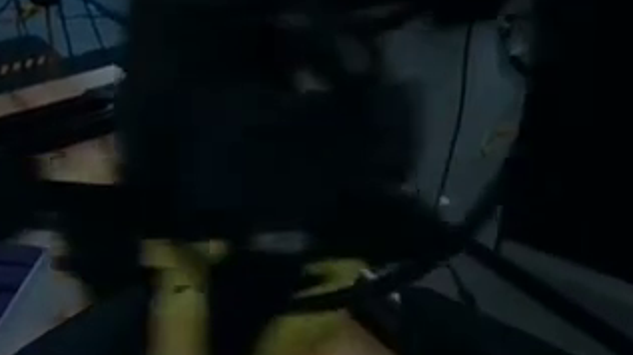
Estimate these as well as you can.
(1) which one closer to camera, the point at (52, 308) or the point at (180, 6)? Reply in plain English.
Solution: It looks like the point at (180, 6) is nearer.
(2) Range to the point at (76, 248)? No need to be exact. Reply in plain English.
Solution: 8 inches.
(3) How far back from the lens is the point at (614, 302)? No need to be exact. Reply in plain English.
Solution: Its depth is about 70 inches.
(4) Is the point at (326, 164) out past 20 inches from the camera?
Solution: no
